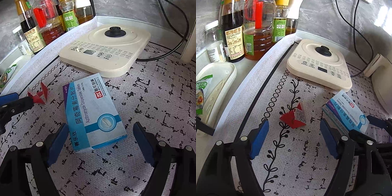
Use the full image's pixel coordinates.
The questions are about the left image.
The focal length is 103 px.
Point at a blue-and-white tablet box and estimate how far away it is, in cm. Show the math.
Location: (94, 111)
Opposite edges: (67, 122), (114, 105)
Span in the image = √((114 - 67)² + (122 - 105)²) = 50 px
Actual span ≈ 6.3 cm
Depth = focal length · actual span / span in the image = 103 · 6.3 / 50 = 13.0 cm
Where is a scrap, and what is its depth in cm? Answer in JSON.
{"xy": [38, 95], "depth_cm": 18.3}
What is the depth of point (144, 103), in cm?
14.7
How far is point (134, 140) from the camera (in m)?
0.119
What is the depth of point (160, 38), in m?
0.231
